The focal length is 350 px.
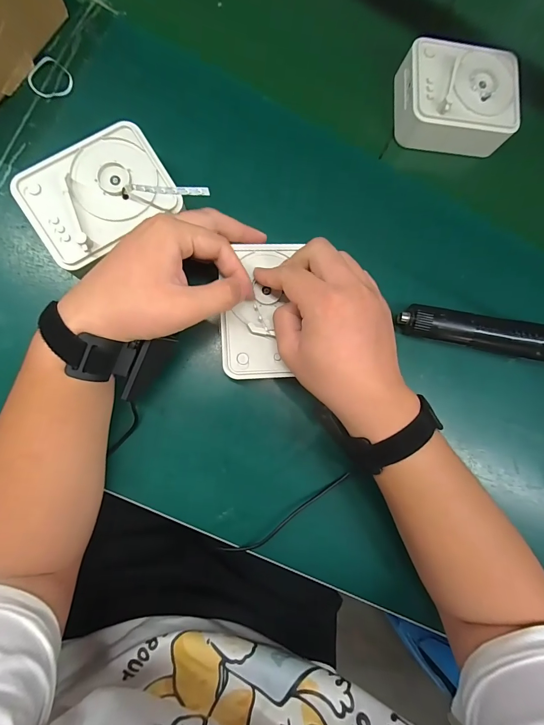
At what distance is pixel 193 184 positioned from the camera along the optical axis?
369 mm

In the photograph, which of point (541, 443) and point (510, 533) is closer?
point (510, 533)

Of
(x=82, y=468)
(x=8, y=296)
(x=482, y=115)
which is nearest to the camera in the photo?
(x=82, y=468)

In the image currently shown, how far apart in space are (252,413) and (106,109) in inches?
13.38

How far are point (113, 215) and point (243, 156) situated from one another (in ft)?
0.532

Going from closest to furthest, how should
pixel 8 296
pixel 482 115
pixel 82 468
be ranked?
pixel 82 468, pixel 8 296, pixel 482 115

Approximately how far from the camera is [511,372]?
392 mm

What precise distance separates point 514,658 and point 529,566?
0.246 ft

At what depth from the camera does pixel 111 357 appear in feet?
0.873

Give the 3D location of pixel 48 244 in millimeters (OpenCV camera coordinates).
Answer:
(-197, -104, 306)

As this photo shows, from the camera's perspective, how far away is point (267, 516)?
0.359 metres

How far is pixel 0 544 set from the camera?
0.267 metres

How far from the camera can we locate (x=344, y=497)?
0.363 m

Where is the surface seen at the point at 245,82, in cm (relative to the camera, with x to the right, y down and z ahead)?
(-2.9, -30.0, 37.2)

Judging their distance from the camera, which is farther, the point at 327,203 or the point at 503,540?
the point at 327,203

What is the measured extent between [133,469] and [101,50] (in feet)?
1.389

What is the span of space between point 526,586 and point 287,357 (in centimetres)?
28.0

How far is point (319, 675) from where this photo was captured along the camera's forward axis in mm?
272

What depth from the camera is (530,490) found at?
1.287 ft

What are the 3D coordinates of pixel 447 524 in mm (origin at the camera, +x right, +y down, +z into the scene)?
(143, 132, 283)

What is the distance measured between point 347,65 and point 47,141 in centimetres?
34.3

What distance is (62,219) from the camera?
1.001ft

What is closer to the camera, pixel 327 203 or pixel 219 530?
pixel 219 530
